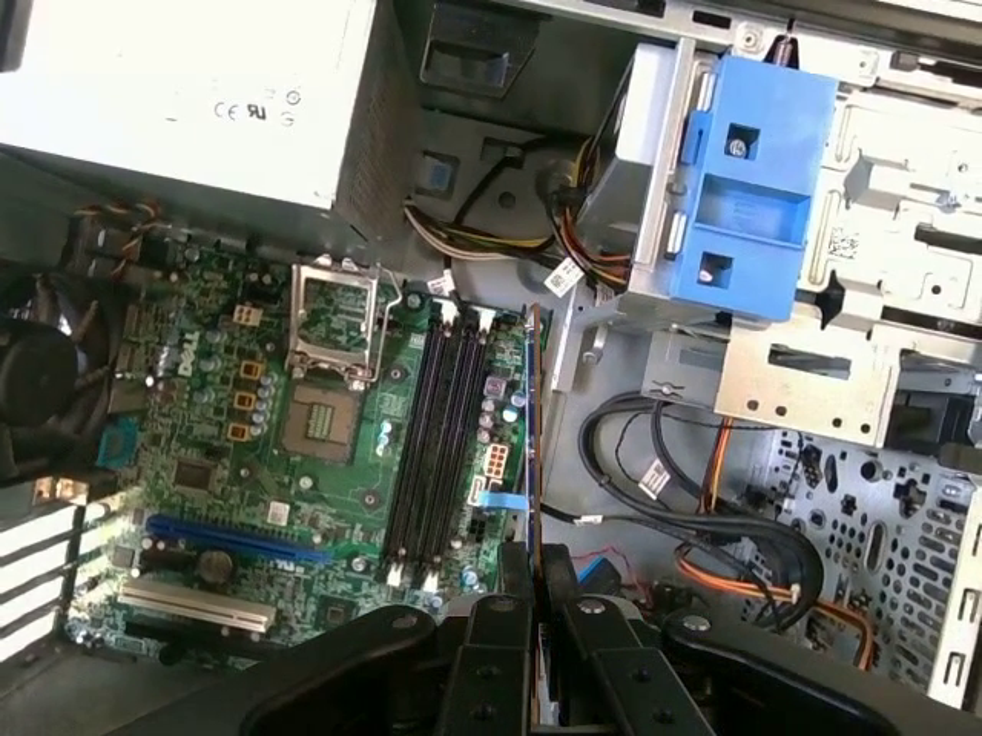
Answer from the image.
The blue drive bracket seen at (x=752, y=149) is roughly 2 inches across.
